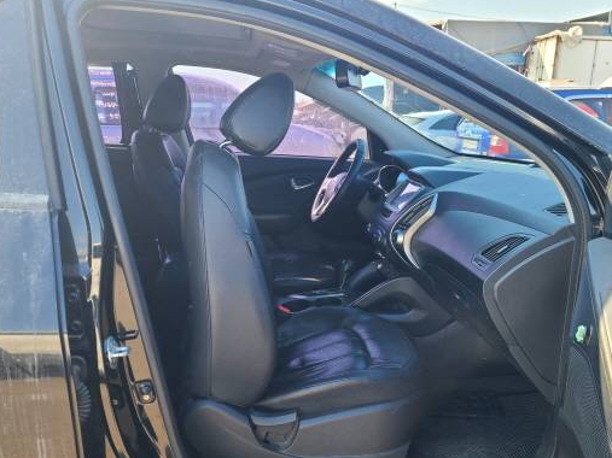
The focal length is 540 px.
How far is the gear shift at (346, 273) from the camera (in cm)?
200.4
